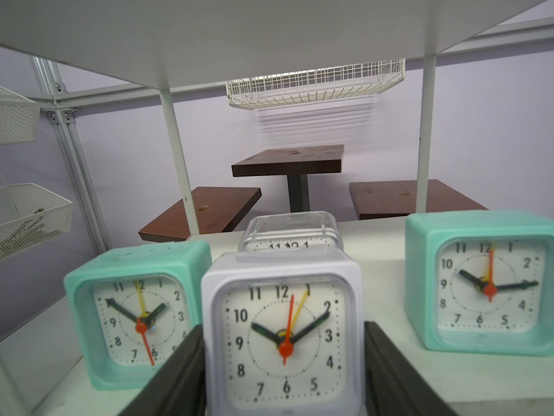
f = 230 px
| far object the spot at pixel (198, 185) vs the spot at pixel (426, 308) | the spot at pixel (198, 185) |
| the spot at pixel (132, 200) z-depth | 64.2 cm |
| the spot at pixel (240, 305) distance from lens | 8.6 cm |
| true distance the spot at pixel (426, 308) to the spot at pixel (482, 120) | 53.3 cm |
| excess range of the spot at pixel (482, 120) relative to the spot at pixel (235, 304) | 37.3 cm |
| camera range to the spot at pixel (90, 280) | 11.0 cm |
